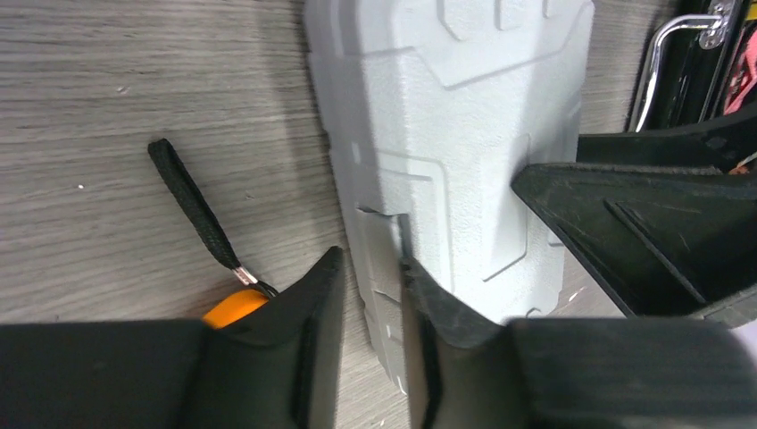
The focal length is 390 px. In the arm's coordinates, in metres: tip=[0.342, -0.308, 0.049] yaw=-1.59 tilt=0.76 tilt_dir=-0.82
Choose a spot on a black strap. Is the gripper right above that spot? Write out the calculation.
Black strap: pixel (166, 161)
Going straight down, the gripper lands at: (325, 230)
Offset right in the picture: about -0.060 m
Offset up in the picture: about 0.042 m
Picture right, in the arm's axes = (cos(yaw), sin(yaw)) = (cos(-1.59), sin(-1.59)) = (-0.019, -1.000)
Picture up, in the arm's axes = (-sin(yaw), cos(yaw)) = (1.000, -0.019)
Move = offset right * picture right + offset up * picture up = -0.060 * (-0.019, -1.000) + 0.042 * (1.000, -0.019) = (0.043, 0.059) m
Target = tip + move = (0.342, -0.308) + (0.043, 0.059) = (0.385, -0.249) m
Distance to move = sqrt(0.043^2 + 0.059^2) = 0.073 m
Lined up (within 0.02 m)? 0.073 >= 0.02, so no
